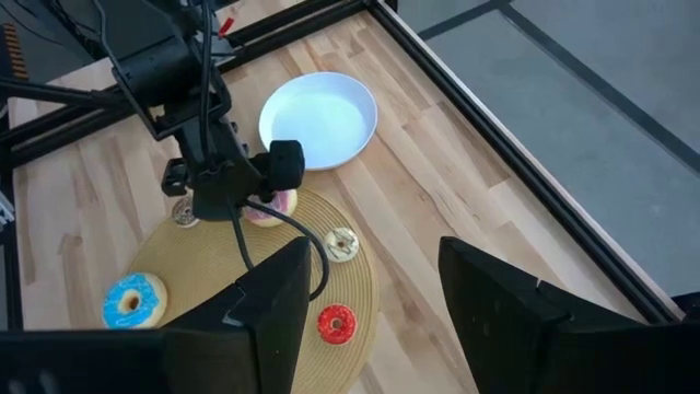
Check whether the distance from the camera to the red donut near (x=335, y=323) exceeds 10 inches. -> Yes
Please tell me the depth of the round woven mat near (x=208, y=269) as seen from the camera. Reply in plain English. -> The depth is 19.9 inches.
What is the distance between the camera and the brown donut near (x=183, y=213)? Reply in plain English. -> 21.0 inches from the camera.
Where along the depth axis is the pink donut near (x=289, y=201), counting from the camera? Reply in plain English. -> Around 19.9 inches.
